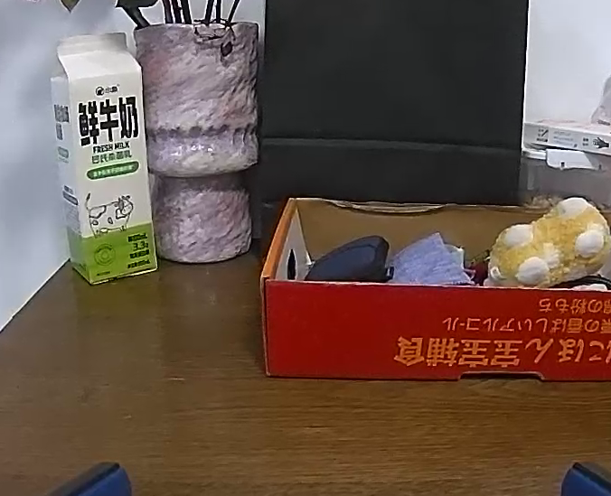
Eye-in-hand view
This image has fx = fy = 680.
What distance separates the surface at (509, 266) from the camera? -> The depth is 49.1 centimeters.
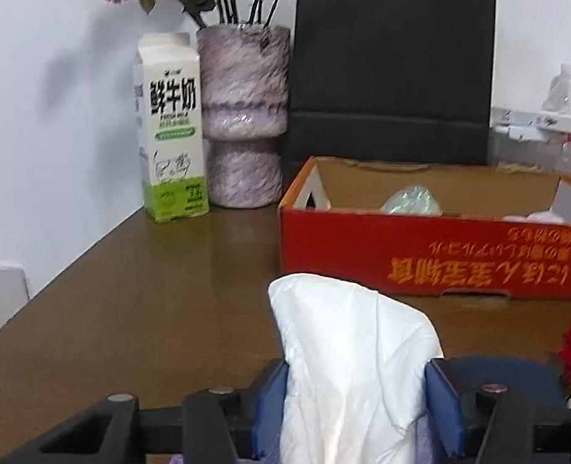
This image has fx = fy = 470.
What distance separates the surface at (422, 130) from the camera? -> The depth is 55.2 centimeters.
